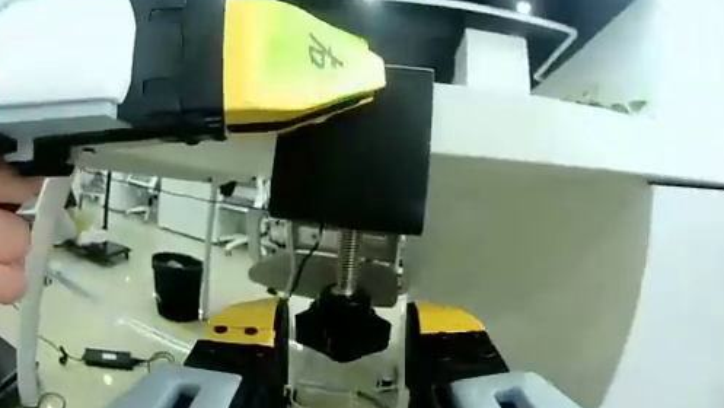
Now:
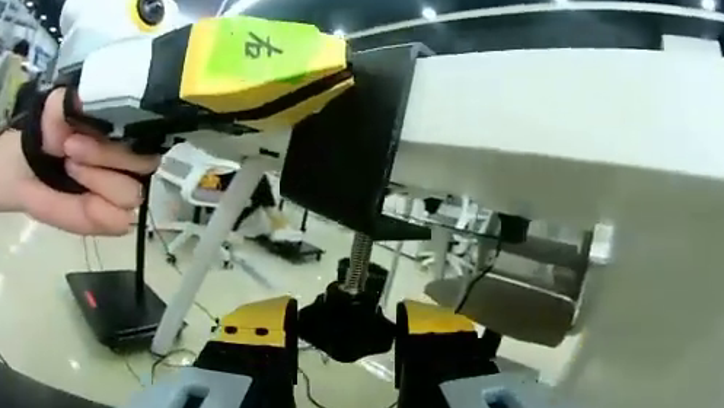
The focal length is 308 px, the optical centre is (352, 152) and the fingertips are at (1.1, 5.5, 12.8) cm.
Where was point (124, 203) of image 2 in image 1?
[10, 254]
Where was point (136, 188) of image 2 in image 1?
[22, 229]
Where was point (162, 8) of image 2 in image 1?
out of view
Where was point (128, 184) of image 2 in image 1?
[11, 224]
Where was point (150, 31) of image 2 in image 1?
out of view
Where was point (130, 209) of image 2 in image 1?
[17, 261]
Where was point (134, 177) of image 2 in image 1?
[14, 211]
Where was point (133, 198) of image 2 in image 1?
[20, 245]
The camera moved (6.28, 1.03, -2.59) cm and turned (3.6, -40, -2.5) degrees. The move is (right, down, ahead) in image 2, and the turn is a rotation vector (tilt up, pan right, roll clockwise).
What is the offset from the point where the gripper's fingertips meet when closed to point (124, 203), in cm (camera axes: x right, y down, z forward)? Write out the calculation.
In image 1: (10, 254)
Lens distortion: too large to triangulate
Depth ≈ 13.4 cm
Right of the camera ≈ -12.5 cm
Down from the camera ≈ 2.8 cm
Offset = (right, down, depth) − fingertips = (-12.5, 2.8, 13.4) − (1.1, 5.5, 12.8) = (-13.6, -2.7, 0.6) cm
If I closed now, would that point be between the fingertips? no
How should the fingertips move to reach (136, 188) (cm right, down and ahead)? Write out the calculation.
In image 1: (22, 229)
Lens distortion: too large to triangulate
Depth ≈ 14.0 cm
Right of the camera ≈ -12.0 cm
Down from the camera ≈ 2.0 cm
Offset = (right, down, depth) − fingertips = (-12.0, 2.0, 14.0) − (1.1, 5.5, 12.8) = (-13.1, -3.5, 1.2) cm
If I closed now, would that point be between the fingertips? no
